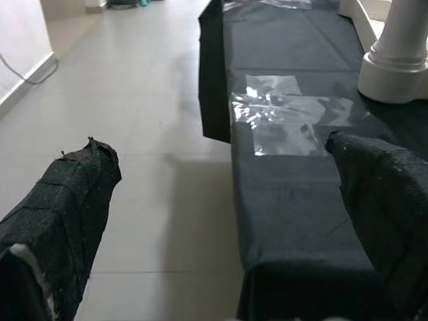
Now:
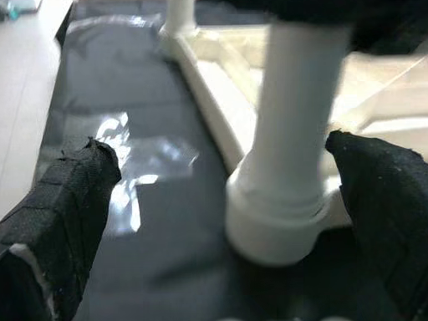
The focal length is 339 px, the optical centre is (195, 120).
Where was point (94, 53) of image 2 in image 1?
[253, 27]
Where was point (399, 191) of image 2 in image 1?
on the gripper
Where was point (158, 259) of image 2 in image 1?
hidden
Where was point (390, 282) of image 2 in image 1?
on the gripper
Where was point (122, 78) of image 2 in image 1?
[283, 47]
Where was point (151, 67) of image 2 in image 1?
[308, 41]
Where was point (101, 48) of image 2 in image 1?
[258, 22]
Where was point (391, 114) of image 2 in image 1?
out of view
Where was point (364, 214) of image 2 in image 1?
on the gripper
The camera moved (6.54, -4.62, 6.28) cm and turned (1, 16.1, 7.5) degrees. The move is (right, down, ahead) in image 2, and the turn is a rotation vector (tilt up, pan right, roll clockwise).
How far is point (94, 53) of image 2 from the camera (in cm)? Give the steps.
Same point in image 1: (253, 27)
Lens distortion: small
Without the rotation = (253, 27) rotated by (-1, -16.1, -7.5) degrees = (145, 33)
Disparity in x = 145 − 94 = 51 px
Pixels from centre = 145 − 195 = -50 px
Depth = (focal length × move right − pixels from centre × move ahead) / disparity = (339 × 6.54 − (-50) × 6.28) / 51 = (2217.06 − (-314)) / 51 = 2531.06 / 51 = 49.6 cm
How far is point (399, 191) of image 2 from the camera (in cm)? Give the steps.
Same point in image 1: it moves with the camera, so can't triangulate
Estimated depth ≈ 7.2 cm
